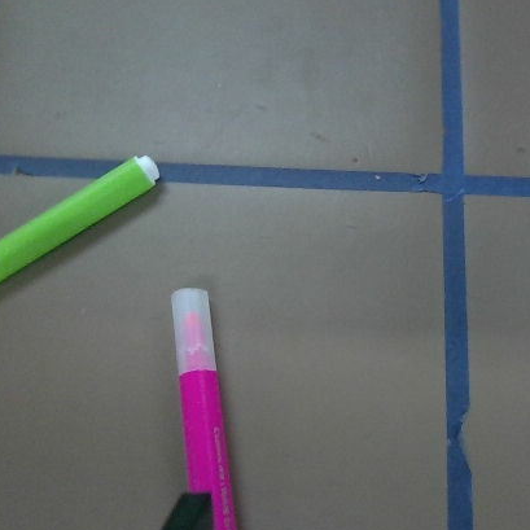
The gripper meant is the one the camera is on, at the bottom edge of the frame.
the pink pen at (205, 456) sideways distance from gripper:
7 centimeters to the left
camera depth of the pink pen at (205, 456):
23 centimeters
